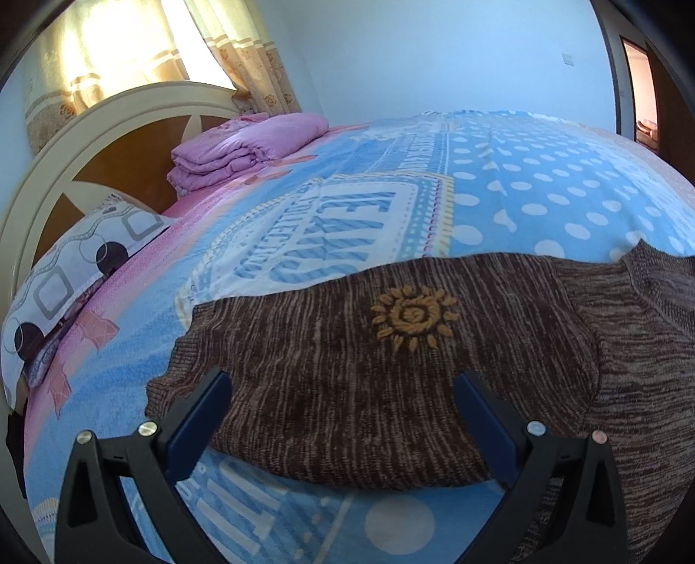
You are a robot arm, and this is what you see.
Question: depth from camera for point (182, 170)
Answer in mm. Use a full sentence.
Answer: Relative to the camera, point (182, 170) sits at a depth of 765 mm.

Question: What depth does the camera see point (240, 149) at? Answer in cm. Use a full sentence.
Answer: Looking through the camera, point (240, 149) is about 67.4 cm away.

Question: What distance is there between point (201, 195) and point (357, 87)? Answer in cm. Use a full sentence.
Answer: The segment joining point (201, 195) and point (357, 87) has a length of 164.8 cm.

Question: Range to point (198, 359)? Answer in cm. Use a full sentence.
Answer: Point (198, 359) sits 17.8 cm from the camera.

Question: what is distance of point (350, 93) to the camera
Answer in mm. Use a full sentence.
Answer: The z-distance from the camera to point (350, 93) is 1616 mm.

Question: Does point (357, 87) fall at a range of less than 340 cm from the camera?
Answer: yes

